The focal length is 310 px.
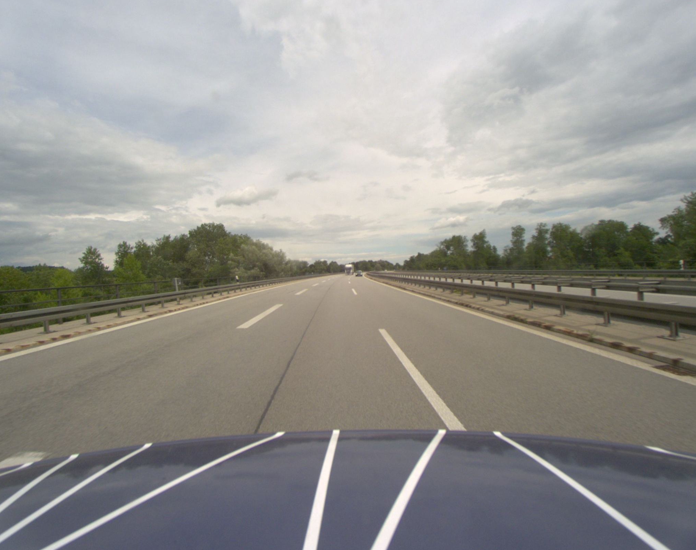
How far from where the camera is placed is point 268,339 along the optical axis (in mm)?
7721

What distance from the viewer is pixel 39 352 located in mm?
6571

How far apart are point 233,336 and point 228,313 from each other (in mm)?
4889

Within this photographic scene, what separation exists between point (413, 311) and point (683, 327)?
760 centimetres

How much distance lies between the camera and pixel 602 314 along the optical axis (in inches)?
261

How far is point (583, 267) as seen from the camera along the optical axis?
91.9 feet

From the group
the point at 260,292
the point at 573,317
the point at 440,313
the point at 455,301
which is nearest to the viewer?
the point at 573,317

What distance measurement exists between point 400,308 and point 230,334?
23.9 ft

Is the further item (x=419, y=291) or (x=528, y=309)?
(x=419, y=291)

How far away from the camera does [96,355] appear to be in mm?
6318

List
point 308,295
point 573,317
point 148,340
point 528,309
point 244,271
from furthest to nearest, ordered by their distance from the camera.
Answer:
1. point 244,271
2. point 308,295
3. point 528,309
4. point 573,317
5. point 148,340

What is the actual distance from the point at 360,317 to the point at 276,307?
4.82 meters

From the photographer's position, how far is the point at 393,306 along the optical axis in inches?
537

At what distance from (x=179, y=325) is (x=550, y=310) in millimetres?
11506

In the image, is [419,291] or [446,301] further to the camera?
[419,291]

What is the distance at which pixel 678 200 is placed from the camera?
39770 mm

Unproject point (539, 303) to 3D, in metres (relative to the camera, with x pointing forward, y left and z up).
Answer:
(8.66, -5.14, -0.76)

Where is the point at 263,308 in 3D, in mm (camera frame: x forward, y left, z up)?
(13748, 3803, -1468)

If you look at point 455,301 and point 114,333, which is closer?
point 114,333

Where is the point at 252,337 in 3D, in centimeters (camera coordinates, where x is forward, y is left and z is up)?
(783, 244, -157)

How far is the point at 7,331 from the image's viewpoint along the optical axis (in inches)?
255

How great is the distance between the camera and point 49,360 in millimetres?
6004

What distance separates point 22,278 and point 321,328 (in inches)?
3078
